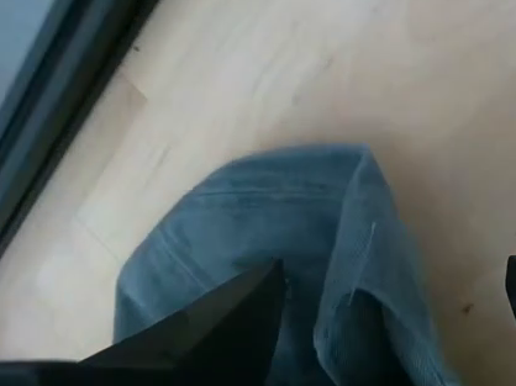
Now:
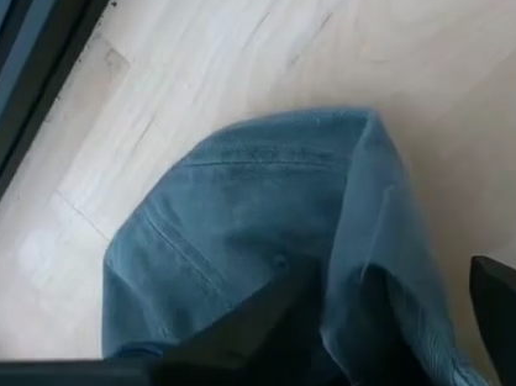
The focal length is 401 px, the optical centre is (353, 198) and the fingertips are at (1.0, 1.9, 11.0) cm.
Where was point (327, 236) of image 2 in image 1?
[325, 259]
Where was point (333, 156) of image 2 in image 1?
[331, 186]
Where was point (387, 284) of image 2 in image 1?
[380, 306]
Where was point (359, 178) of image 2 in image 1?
[356, 207]
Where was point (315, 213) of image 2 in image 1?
[315, 238]
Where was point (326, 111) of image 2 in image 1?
[325, 147]
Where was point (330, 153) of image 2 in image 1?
[328, 184]
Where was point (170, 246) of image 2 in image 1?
[181, 267]
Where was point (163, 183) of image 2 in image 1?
[177, 209]
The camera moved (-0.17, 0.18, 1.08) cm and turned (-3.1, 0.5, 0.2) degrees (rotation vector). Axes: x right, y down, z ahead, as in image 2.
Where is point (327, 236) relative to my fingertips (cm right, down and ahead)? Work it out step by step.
In image 1: (325, 259)
Lens distortion: small
Without the rotation = (325, 259) rotated by (3.1, -0.5, -0.2) degrees = (322, 237)
Disparity in x = 322 - 327 = -5 px, too small to triangulate
Depth ≈ 12.6 cm
Right of the camera = (x - centre x) × depth / focal length = (327 - 353) × 12.6 / 401 = -0.8 cm
Down from the camera = (y - centre y) × depth / focal length = (236 - 198) × 12.6 / 401 = 1.2 cm
From the fingertips = (right, down, depth) - fingertips = (-0.8, 1.2, 12.6) - (1.0, 1.9, 11.0) = (-1.8, -0.7, 1.6) cm
Between the fingers? no
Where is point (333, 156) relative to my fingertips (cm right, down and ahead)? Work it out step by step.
In image 1: (331, 186)
Lens distortion: small
Without the rotation = (331, 186) rotated by (3.1, -0.5, -0.2) degrees = (327, 164)
Disparity in y = 164 - 156 = 8 px, too small to triangulate
Depth ≈ 12.1 cm
Right of the camera = (x - centre x) × depth / focal length = (333 - 353) × 12.1 / 401 = -0.6 cm
Down from the camera = (y - centre y) × depth / focal length = (156 - 198) × 12.1 / 401 = -1.3 cm
From the fingertips = (right, down, depth) - fingertips = (-0.6, -1.3, 12.1) - (1.0, 1.9, 11.0) = (-1.6, -3.2, 1.1) cm
Between the fingers? no
